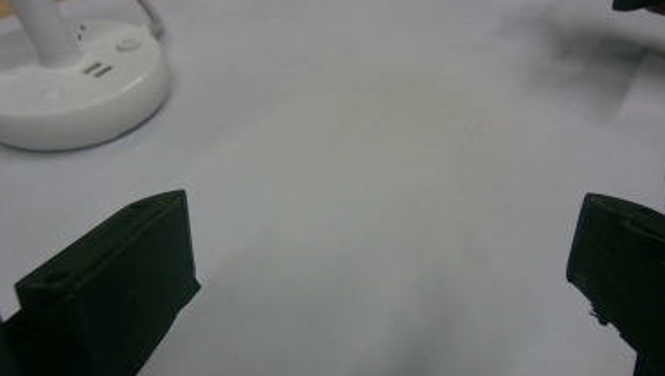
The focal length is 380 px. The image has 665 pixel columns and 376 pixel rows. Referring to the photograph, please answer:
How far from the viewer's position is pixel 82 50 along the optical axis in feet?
0.818

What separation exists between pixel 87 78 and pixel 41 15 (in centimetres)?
3.8

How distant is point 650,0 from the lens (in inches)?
10.29

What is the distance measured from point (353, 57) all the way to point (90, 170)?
0.212 m

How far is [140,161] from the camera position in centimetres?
23.2

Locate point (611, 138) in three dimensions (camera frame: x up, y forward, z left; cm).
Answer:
(3.6, 26.9, -20.2)

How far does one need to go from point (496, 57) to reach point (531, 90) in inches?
2.11

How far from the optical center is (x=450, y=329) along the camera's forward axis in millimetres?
172

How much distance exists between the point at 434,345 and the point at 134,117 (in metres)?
0.217

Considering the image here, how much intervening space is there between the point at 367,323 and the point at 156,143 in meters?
0.170

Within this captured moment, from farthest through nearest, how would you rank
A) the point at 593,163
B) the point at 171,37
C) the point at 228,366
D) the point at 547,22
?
the point at 547,22 > the point at 171,37 > the point at 593,163 > the point at 228,366

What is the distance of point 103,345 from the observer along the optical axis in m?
0.063

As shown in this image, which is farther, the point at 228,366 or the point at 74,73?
the point at 74,73

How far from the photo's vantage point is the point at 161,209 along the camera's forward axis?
0.080 m

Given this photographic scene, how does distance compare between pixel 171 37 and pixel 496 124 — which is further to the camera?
pixel 171 37

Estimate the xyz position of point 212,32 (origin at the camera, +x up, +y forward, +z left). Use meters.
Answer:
(0.136, 0.340, 0.105)

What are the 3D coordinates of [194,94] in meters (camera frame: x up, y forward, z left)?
(0.067, 0.279, 0.099)

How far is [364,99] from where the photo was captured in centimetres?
28.5

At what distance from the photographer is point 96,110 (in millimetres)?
224

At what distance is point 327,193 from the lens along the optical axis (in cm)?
22.3

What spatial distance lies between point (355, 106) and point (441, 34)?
14.9 cm

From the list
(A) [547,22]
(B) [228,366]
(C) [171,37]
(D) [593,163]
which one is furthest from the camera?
(A) [547,22]

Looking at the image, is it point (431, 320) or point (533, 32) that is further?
point (533, 32)
